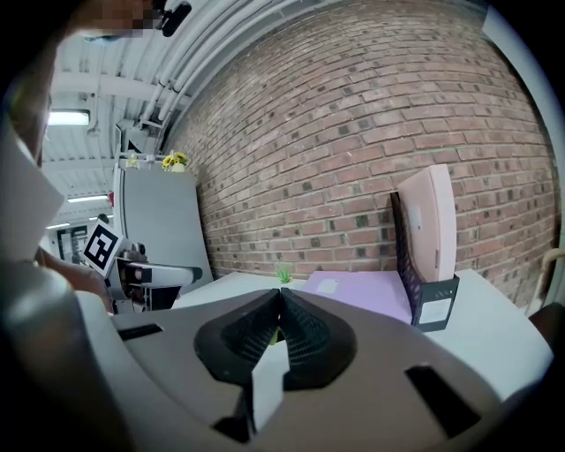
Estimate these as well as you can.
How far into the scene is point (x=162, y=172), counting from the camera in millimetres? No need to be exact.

Around 669 mm.

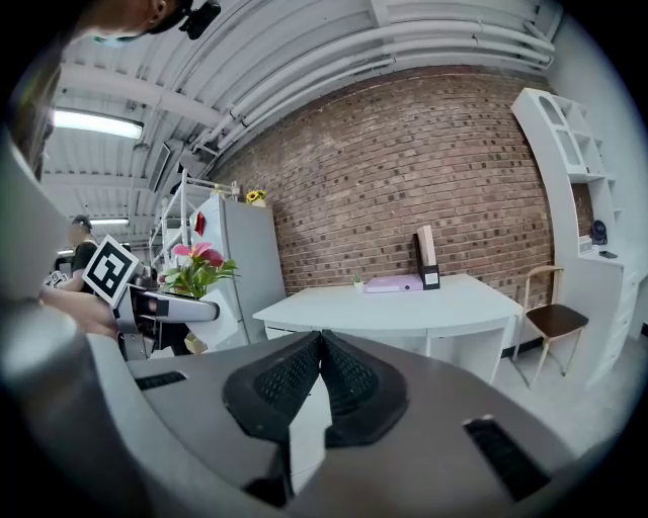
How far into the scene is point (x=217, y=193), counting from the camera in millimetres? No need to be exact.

Around 846 mm.

